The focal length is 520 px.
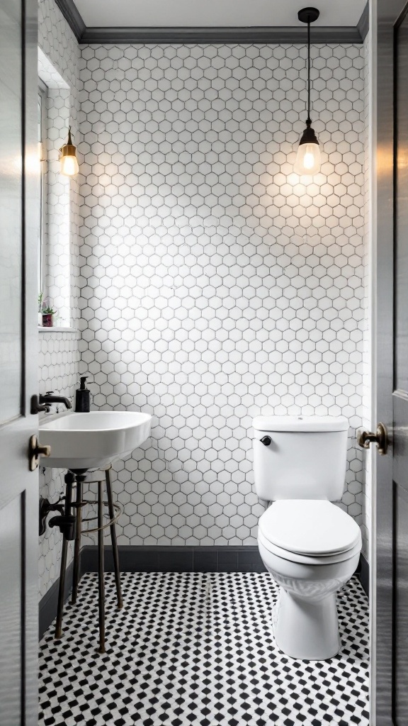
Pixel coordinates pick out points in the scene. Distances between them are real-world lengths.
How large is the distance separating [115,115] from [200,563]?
2241 mm

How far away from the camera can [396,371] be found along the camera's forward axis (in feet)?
3.56

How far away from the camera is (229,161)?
98.7 inches

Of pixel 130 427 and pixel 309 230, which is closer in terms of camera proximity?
pixel 130 427

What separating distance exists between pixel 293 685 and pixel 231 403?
1.21m

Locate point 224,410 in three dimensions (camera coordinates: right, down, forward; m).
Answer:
(0.10, 0.24, 2.55)

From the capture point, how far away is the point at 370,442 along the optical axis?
118 centimetres

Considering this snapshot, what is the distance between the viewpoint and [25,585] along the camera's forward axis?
109cm

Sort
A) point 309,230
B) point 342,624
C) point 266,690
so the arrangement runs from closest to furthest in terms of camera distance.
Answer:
point 266,690 < point 342,624 < point 309,230

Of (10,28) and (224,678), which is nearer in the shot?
(10,28)

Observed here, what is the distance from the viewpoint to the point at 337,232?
2510mm

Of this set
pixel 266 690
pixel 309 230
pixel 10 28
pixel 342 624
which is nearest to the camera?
pixel 10 28

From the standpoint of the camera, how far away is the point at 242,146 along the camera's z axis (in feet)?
8.20

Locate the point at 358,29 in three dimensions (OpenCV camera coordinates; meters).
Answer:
(0.73, -1.57, 2.44)

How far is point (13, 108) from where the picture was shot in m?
1.04

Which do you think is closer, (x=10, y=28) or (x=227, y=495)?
(x=10, y=28)

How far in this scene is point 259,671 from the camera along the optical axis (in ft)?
5.97

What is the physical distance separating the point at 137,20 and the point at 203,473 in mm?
2187

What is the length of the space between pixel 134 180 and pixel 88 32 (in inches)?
28.7

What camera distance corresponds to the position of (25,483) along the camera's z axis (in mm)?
1095

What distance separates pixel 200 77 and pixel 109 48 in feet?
1.53

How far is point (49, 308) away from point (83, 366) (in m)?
0.36

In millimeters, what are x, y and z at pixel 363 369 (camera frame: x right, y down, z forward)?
(772, 33, 2510)
